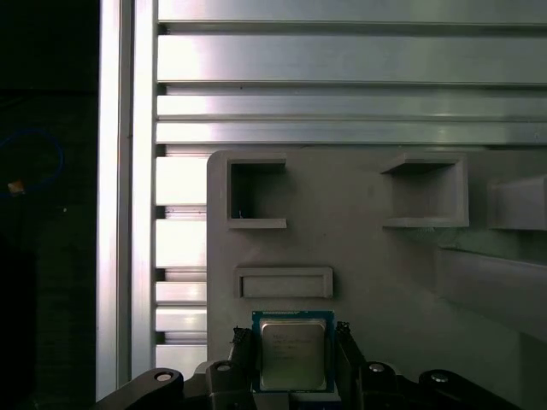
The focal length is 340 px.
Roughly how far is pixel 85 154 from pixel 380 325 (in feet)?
3.628

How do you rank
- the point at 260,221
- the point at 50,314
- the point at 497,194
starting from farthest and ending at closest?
the point at 50,314 > the point at 497,194 > the point at 260,221

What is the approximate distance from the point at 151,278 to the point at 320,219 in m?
0.113

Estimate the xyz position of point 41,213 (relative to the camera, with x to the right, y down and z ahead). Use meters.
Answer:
(-0.732, 0.013, 1.053)

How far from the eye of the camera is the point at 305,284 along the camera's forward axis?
199mm

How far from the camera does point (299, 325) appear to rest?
0.485 ft

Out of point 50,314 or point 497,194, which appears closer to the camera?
point 497,194

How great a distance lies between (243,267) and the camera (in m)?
0.201

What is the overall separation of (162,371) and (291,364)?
0.061m

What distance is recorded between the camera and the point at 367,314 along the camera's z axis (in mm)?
208

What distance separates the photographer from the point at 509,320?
0.485 ft

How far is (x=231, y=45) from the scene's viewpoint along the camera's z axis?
220 mm

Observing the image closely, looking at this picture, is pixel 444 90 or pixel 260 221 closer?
pixel 260 221

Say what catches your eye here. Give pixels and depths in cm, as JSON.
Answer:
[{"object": "low rectangular ridge", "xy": [284, 283], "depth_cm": 20.0}, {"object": "cpu", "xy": [292, 354], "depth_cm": 14.8}, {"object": "grey fixture plate", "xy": [367, 283], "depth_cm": 20.9}]

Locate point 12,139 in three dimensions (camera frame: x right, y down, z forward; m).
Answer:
(-0.827, -0.220, 1.057)

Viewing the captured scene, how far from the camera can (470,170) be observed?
0.213 m

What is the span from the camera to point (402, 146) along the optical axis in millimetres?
220

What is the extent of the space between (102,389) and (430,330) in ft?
0.688
